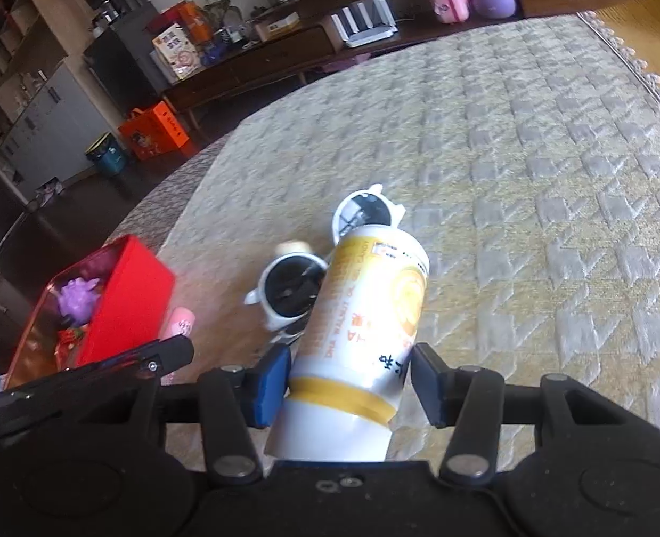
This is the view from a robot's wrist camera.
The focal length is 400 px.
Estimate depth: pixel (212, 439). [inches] 2.5 in
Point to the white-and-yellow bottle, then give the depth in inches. (361, 338), 5.0 in
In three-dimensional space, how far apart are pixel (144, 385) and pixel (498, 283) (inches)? 7.4 in
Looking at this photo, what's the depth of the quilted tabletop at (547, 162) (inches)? 9.8 in
